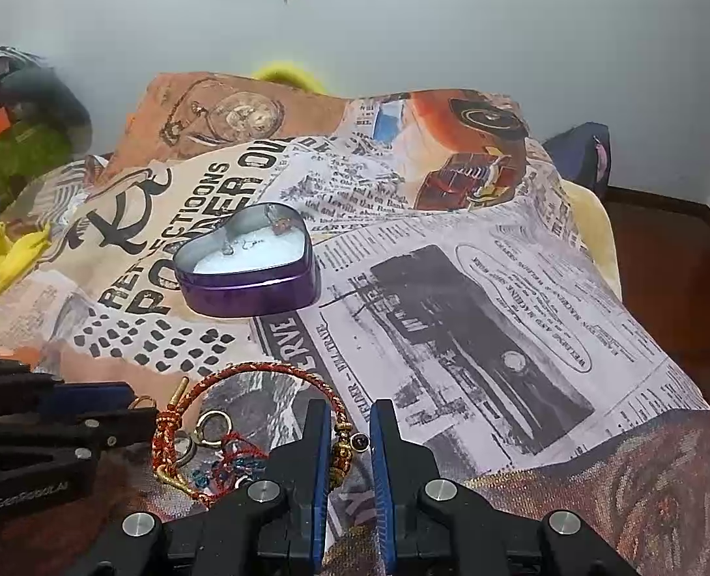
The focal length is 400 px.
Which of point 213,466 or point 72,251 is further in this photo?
point 72,251

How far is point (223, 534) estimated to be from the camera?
6.1 cm

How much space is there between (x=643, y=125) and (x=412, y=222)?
5.456ft

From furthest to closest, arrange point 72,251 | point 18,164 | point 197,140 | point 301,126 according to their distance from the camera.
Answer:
point 18,164 > point 301,126 > point 197,140 > point 72,251

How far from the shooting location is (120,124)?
1427 millimetres

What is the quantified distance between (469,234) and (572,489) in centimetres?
21.3

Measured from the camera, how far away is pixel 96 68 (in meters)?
1.244

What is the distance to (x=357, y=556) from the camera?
131 mm

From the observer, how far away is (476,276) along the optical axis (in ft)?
0.878

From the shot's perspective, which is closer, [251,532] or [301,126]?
[251,532]

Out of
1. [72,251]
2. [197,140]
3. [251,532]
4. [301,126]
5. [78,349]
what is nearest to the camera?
[251,532]

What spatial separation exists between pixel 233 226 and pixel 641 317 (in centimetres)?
122.8

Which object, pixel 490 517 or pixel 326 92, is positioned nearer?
pixel 490 517

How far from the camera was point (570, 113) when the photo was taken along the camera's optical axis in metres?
1.328

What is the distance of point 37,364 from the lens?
7.45 inches

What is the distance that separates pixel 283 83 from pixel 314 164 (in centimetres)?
115.6

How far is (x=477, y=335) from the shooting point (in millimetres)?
222

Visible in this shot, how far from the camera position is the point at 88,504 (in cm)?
14.2

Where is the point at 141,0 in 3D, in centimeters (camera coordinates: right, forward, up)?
(-79.6, 107.9, 112.2)

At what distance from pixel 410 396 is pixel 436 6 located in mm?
1416

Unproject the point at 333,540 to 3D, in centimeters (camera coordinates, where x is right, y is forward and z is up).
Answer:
(-0.8, 13.8, -10.0)

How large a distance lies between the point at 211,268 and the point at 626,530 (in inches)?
11.60

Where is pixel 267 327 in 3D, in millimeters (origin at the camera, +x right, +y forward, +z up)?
(-54, 246, -24)
